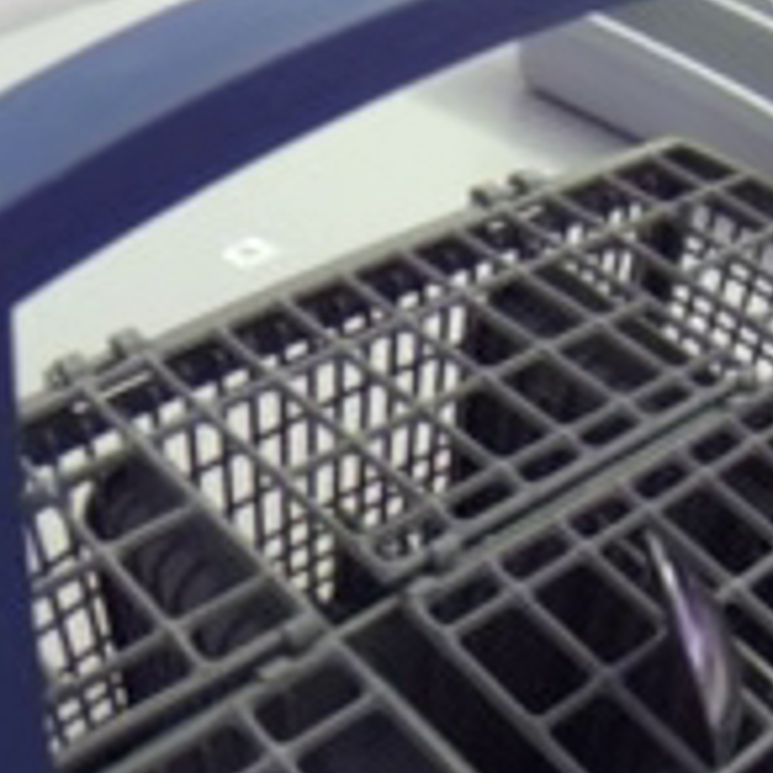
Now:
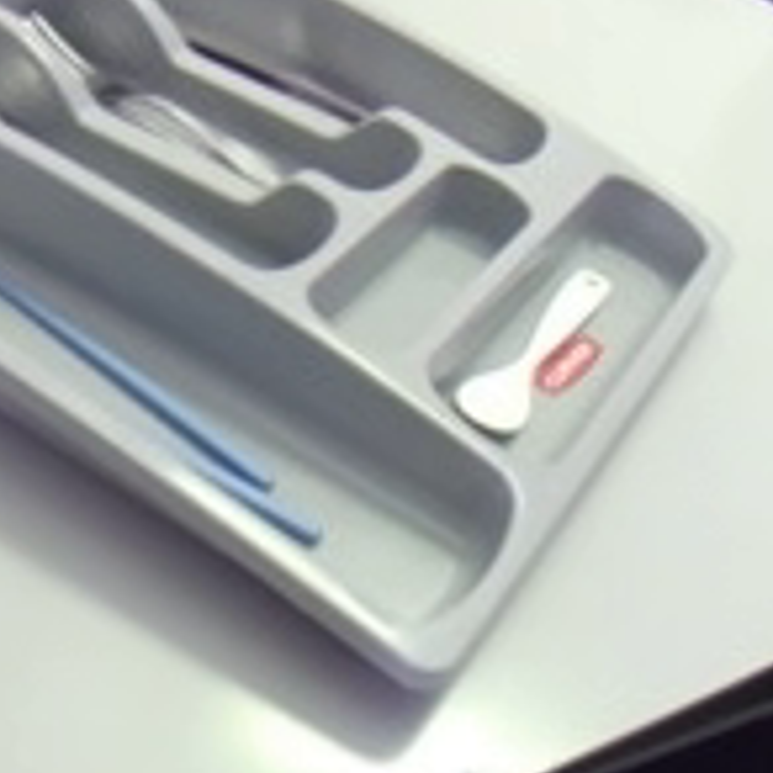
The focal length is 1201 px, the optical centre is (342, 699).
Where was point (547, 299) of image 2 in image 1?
out of view
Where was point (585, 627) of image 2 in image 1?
out of view
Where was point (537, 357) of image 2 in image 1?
out of view
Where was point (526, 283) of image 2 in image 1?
out of view
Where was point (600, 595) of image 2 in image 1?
out of view
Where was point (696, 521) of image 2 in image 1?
out of view
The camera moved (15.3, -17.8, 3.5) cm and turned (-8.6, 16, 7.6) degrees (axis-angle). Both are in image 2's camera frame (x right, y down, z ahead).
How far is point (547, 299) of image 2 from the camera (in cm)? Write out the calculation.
Same point in image 1: out of view, so can't triangulate
Depth ≈ 48.2 cm
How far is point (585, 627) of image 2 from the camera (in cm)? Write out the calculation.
Same point in image 1: out of view, so can't triangulate
Depth ≈ 41.6 cm
